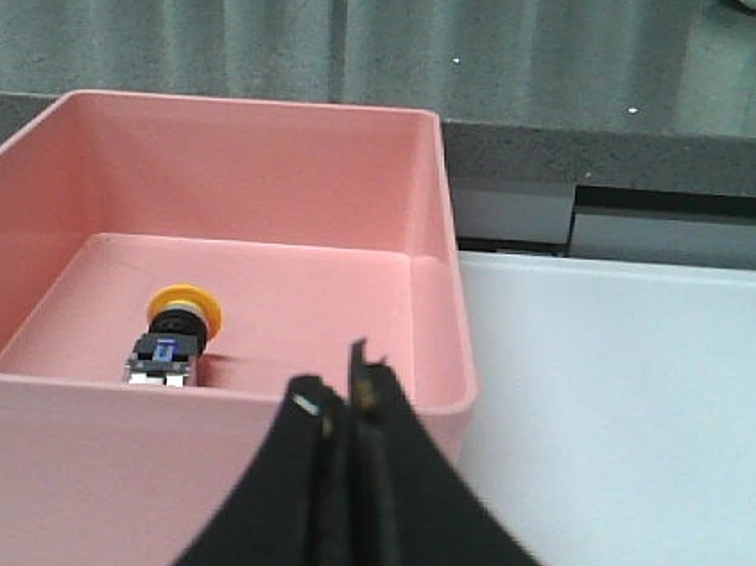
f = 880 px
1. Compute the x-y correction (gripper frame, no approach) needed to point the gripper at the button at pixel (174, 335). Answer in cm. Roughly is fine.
left 8 centimetres; down 14 centimetres
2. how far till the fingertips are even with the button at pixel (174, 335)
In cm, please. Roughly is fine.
approx. 27 centimetres
